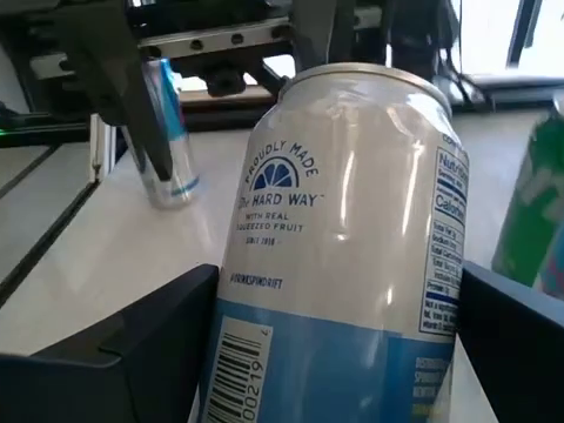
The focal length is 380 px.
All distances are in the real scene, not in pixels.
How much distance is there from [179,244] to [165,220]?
44mm

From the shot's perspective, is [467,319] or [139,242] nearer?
[467,319]

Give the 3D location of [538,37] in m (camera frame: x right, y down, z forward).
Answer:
(1.552, -1.055, 2.214)

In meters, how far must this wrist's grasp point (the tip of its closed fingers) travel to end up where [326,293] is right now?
0.033

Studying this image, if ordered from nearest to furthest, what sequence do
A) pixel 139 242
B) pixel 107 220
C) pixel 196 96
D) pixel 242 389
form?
pixel 242 389 → pixel 139 242 → pixel 107 220 → pixel 196 96

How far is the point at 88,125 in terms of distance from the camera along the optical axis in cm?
52.8

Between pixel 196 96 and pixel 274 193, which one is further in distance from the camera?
pixel 196 96

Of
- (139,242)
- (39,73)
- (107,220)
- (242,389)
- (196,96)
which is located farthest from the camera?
(196,96)

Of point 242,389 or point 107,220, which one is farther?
point 107,220

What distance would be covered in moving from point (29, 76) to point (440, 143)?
0.184 m

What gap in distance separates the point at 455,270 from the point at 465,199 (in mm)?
20

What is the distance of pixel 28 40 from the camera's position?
16.8 centimetres

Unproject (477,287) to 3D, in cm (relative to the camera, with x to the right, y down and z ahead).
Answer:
(4.6, 1.8, 8.6)

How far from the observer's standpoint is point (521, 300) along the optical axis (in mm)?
75

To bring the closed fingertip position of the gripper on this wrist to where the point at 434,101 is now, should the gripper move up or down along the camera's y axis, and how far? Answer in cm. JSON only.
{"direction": "up", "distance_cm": 4.7}

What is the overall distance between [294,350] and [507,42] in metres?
2.792

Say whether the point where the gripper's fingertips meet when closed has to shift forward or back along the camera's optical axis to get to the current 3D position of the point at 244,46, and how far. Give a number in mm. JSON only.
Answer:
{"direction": "forward", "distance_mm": 79}

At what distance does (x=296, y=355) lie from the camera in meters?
0.074

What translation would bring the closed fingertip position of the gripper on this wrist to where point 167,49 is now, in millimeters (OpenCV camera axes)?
(-70, -96, 75)

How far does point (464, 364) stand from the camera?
21.0 cm

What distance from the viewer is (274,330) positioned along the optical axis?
0.076 m

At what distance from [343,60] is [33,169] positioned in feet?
1.469

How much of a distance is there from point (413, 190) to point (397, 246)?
1.3 cm

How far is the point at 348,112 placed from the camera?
0.281 feet

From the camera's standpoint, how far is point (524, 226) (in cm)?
20.7

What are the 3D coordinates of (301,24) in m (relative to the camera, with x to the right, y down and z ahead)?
(0.009, -0.083, 0.168)

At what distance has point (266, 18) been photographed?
0.595ft
